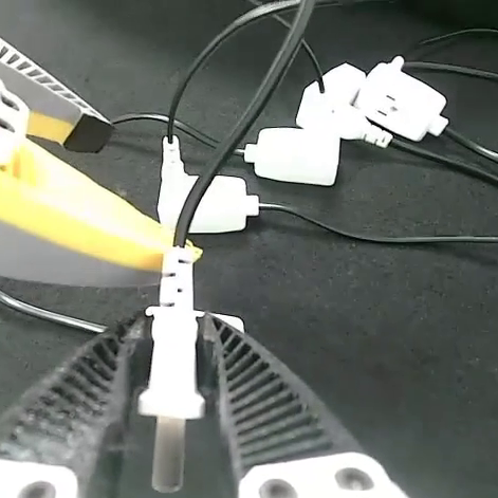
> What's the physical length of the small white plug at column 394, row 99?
about 0.057 m
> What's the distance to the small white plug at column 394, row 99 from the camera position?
about 0.296 m
